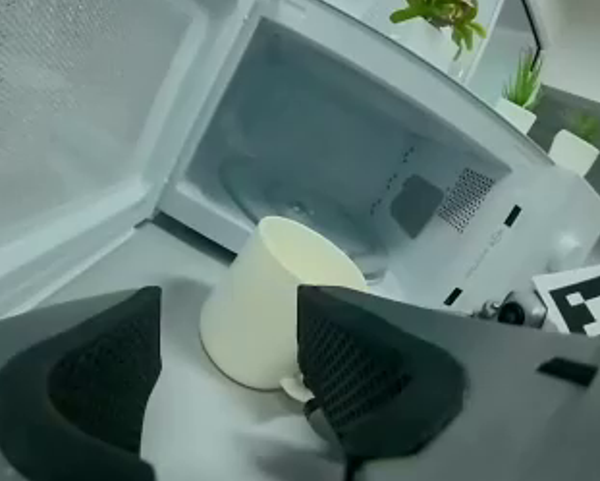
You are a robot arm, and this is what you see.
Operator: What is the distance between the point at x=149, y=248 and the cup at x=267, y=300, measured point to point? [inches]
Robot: 5.4
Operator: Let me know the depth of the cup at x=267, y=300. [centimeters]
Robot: 15.6
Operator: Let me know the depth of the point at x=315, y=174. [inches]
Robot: 19.7
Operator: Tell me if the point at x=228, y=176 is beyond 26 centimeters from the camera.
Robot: yes
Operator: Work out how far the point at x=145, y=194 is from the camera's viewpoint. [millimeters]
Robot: 202
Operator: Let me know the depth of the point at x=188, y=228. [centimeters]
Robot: 28.9
